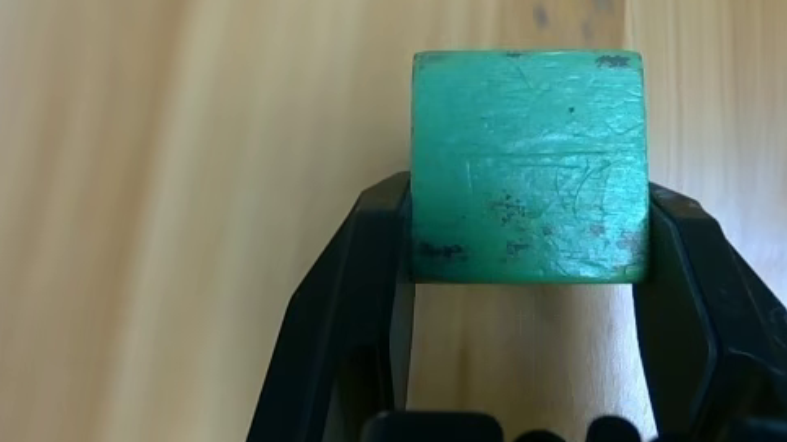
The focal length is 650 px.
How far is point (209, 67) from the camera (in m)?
0.198
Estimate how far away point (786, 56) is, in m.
0.181
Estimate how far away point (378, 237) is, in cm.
9.3
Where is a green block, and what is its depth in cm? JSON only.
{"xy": [525, 168], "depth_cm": 10.5}
